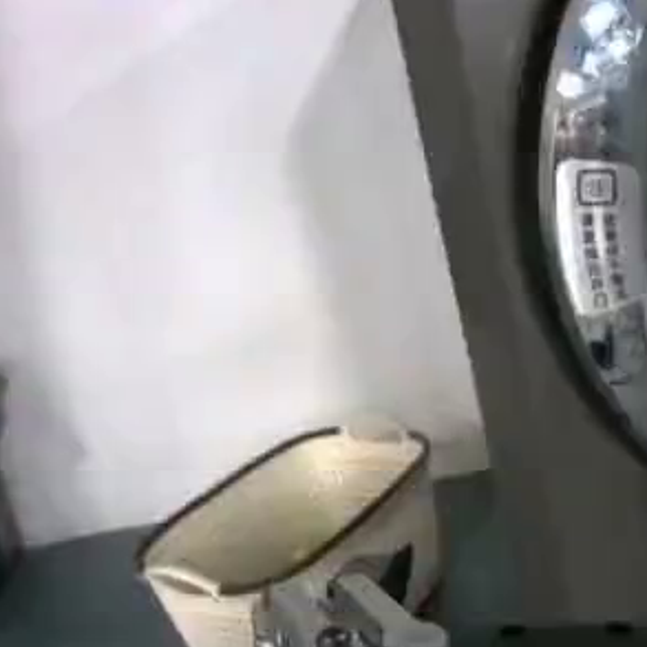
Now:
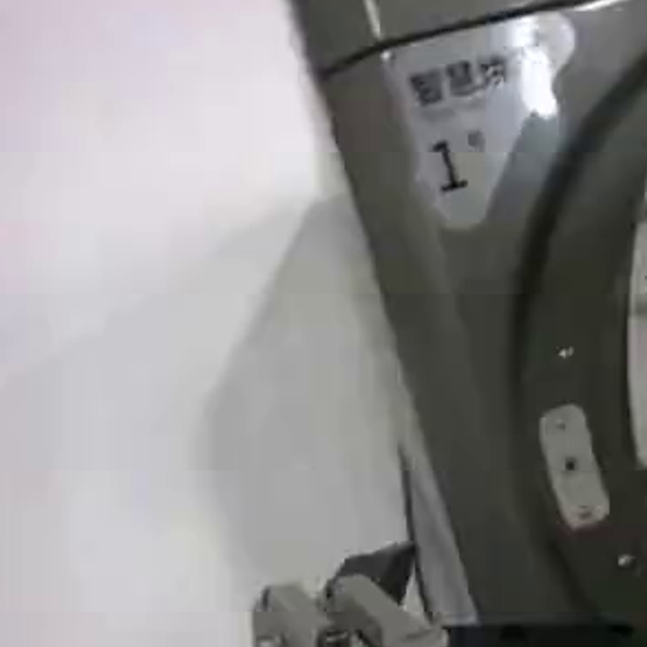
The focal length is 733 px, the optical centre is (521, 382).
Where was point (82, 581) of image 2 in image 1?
[185, 265]
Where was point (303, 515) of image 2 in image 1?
[378, 237]
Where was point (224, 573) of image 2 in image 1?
[305, 278]
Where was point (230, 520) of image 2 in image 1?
[312, 230]
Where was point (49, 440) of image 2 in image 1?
[153, 130]
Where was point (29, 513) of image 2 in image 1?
[139, 197]
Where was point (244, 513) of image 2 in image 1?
[324, 226]
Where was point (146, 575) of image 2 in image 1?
[238, 269]
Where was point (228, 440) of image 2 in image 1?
[313, 153]
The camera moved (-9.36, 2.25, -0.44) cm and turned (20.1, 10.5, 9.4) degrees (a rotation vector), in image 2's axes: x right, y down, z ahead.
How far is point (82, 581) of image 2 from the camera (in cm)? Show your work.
Same point in image 1: (185, 265)
Lens distortion: small
Without the rotation = (185, 265) rotated by (-20.1, -10.5, -9.4) degrees = (1, 603)
Disparity in x = 1 - 82 = -81 px
Pixels from centre = 1 - 521 = -520 px
Depth = (focal length * move right - pixels from centre * move ahead) / disparity = (733 * (-9.36) - (-520) * (-0.44)) / (-81) = (-6860.88 - 228.8) / (-81) = -7089.68 / (-81) = 87.5 cm
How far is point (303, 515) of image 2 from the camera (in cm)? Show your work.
Same point in image 1: (378, 237)
Lens distortion: small
Without the rotation = (378, 237) rotated by (-20.1, -10.5, -9.4) degrees = (230, 534)
Disparity in x = 230 - 303 = -73 px
Pixels from centre = 230 - 521 = -291 px
Depth = (focal length * move right - pixels from centre * move ahead) / disparity = (733 * (-9.36) - (-291) * (-0.44)) / (-73) = (-6860.88 - 128.04) / (-73) = -6988.92 / (-73) = 95.7 cm
